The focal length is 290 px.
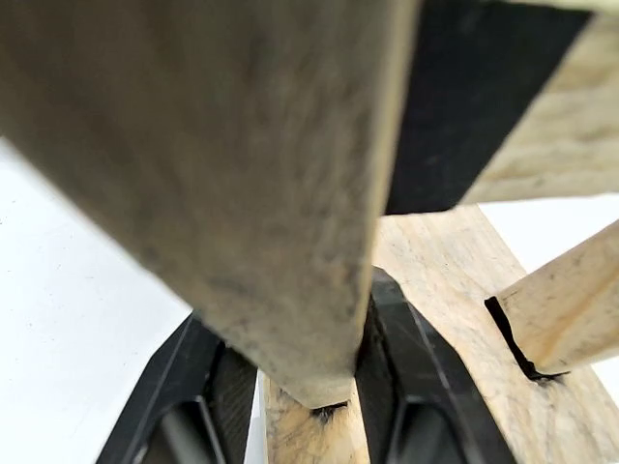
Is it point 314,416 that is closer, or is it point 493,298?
point 314,416

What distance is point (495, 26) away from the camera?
0.03 metres

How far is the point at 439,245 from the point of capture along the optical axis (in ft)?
0.52

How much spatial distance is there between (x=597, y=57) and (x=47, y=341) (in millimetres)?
211

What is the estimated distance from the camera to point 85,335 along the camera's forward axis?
0.492 ft

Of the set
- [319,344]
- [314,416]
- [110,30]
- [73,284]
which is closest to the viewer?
[110,30]

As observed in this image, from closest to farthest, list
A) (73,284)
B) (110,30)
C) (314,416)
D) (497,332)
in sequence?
(110,30)
(314,416)
(497,332)
(73,284)

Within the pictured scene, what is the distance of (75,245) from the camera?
0.19 m

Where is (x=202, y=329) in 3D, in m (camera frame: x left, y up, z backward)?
(0.023, -0.017, -0.065)

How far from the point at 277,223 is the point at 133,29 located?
2.7 cm

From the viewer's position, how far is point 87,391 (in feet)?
0.44

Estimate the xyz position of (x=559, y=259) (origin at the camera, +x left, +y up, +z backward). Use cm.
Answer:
(-10.3, -0.3, -11.9)

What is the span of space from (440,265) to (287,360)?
112 millimetres

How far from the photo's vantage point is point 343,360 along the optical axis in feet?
0.23

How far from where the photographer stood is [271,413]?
10.5cm

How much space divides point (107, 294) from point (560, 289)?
0.22 m

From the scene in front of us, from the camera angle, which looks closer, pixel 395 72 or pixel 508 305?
pixel 395 72

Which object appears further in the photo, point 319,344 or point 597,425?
point 597,425

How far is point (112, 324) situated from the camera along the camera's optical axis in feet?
0.51

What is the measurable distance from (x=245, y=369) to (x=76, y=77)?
0.199 feet

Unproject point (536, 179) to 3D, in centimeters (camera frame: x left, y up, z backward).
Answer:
(-3.5, 1.1, -4.4)

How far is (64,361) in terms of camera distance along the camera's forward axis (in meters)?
0.14

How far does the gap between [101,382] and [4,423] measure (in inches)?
1.57
